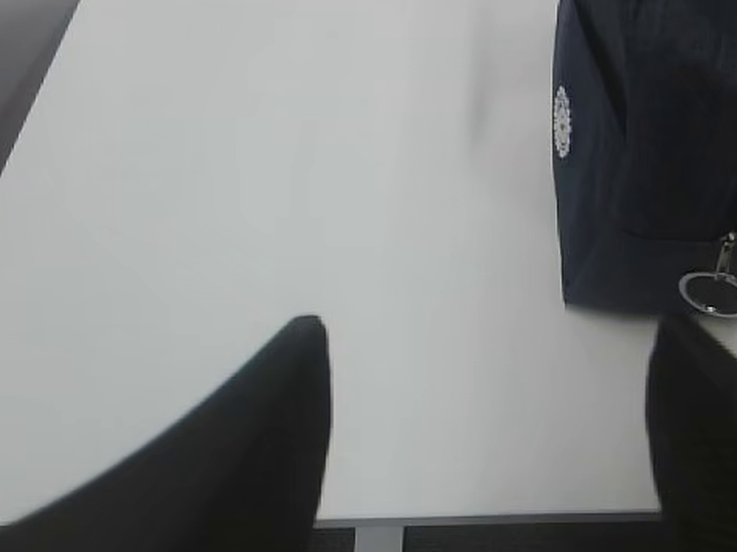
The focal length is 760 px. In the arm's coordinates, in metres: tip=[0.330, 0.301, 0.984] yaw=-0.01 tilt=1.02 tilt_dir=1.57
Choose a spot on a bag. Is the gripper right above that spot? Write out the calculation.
Bag: at (720, 55)
Going straight down, the gripper lands: below the image
Offset right in the image: about 0.071 m
Offset up in the image: about 0.120 m
Image right, in the arm's axes = (cos(yaw), sin(yaw)) = (cos(-0.01), sin(-0.01)) = (1.000, -0.010)
Image up, in the arm's axes = (-sin(yaw), cos(yaw)) = (0.010, 1.000)
Move = offset right * image right + offset up * image up = 0.071 * (1.000, -0.010) + 0.120 * (0.010, 1.000) = (0.072, 0.119) m
Target = tip + move = (0.330, 0.301) + (0.072, 0.119) = (0.402, 0.420) m
Length of the move = sqrt(0.072^2 + 0.119^2) = 0.139 m
Lined up (within 0.02 m)? 0.139 >= 0.02, so no
